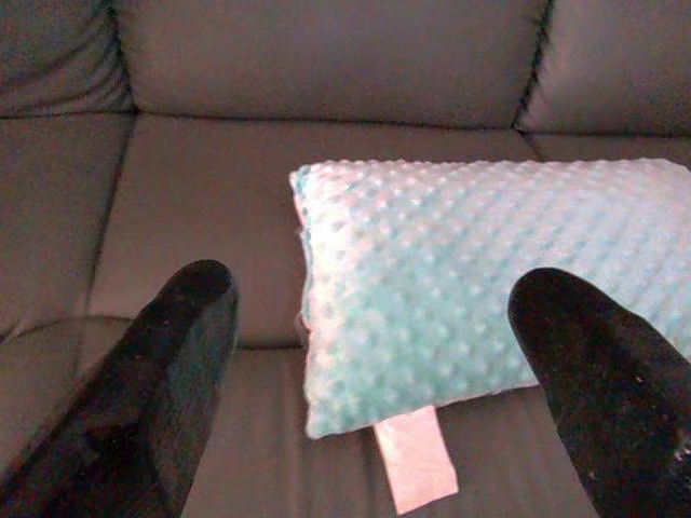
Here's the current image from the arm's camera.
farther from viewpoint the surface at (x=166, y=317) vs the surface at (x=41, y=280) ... surface at (x=41, y=280)
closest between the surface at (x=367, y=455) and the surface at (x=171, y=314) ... surface at (x=171, y=314)
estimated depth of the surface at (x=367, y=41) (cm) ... 51.6
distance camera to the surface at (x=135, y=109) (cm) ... 55.2
